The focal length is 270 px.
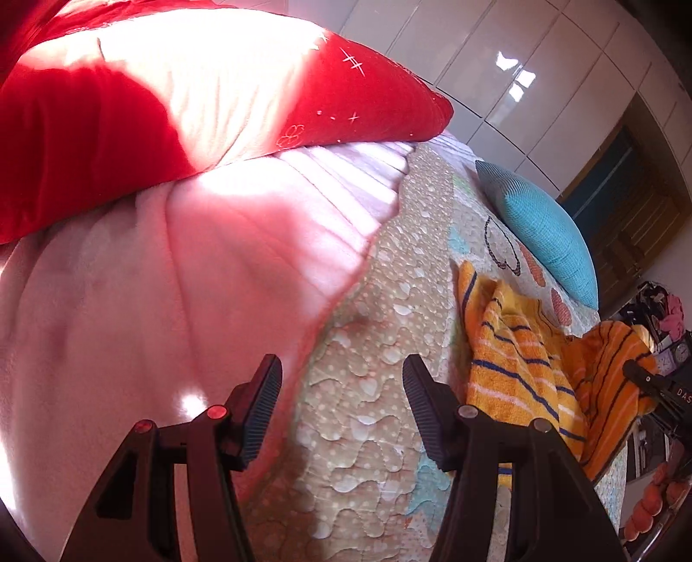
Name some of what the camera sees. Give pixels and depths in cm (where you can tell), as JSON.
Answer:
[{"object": "big red pillow", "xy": [108, 130]}, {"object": "bare quilt", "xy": [368, 389], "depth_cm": 15.6}, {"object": "pink blanket", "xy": [130, 303], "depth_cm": 12.0}]

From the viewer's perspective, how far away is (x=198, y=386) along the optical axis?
119mm

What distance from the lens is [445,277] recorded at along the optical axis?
0.276 meters

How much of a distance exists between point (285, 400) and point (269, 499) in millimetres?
55

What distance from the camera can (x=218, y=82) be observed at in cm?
13.6

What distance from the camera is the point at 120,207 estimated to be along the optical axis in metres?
0.147

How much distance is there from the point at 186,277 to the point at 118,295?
0.048 m

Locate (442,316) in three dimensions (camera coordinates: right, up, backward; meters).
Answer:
(0.090, -0.024, -0.228)

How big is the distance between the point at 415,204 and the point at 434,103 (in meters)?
0.425

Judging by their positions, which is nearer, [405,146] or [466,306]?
[466,306]

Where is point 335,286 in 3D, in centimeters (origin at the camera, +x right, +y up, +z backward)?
(-0.6, 0.2, -20.0)

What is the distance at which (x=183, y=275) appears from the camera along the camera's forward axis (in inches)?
5.91

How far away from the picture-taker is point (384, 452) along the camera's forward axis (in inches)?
5.34

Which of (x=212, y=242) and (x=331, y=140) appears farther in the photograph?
(x=331, y=140)

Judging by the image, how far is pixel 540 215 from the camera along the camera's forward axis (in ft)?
1.427

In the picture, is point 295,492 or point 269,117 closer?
point 295,492

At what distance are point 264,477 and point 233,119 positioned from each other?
0.243 m

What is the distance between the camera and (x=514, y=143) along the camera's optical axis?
4.724ft
